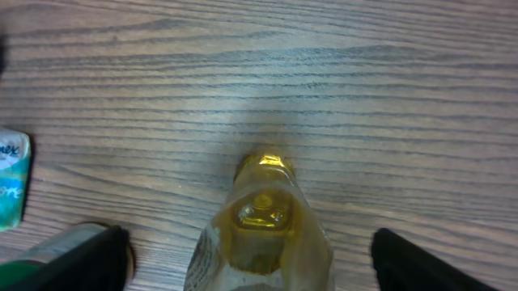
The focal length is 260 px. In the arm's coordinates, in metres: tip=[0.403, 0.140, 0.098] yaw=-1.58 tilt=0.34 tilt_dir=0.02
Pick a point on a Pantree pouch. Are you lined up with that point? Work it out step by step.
Pantree pouch: pixel (14, 145)
Going straight down, the gripper lands at: (258, 179)
Gap right in the image: about -0.174 m
Gap up in the image: about 0.025 m
Image right, in the arm's axes = (cos(yaw), sin(yaw)) = (cos(-1.58), sin(-1.58)) = (-0.009, -1.000)
Image up, in the arm's axes = (-sin(yaw), cos(yaw)) = (1.000, -0.009)
Move = gap right * image right + gap up * image up = -0.174 * (-0.009, -1.000) + 0.025 * (1.000, -0.009) = (0.027, 0.174) m
Goal = tip + move = (0.403, 0.140) + (0.027, 0.174) = (0.430, 0.314) m
Length of the move = sqrt(0.027^2 + 0.174^2) = 0.176 m
Lined up (within 0.02 m)? 0.176 >= 0.02, so no
